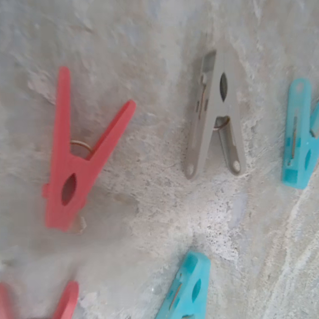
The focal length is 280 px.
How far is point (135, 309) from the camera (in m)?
0.139
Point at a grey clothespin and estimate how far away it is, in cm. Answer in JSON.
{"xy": [216, 113], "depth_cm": 12.9}
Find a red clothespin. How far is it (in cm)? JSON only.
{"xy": [76, 168], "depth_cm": 10.5}
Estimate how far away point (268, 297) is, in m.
0.180
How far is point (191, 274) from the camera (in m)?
0.137
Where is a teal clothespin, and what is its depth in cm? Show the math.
Location: (185, 301)
Opposite edges: (160, 307), (205, 312)
Apparent size = √((205 - 160)² + (312 - 307)²) = 45 px
Actual size ≈ 2.3 cm
Depth = focal length · actual size / apparent size = 280 · 2.3 / 45 = 14.3 cm
